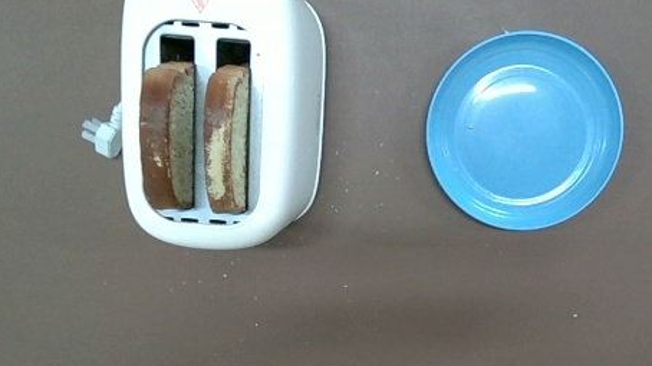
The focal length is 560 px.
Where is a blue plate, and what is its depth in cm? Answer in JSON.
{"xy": [524, 119], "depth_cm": 57.3}
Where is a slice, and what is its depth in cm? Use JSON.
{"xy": [167, 98], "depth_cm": 36.5}
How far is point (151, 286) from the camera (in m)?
0.604
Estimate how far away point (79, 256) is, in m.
0.597
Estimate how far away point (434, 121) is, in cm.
56.0
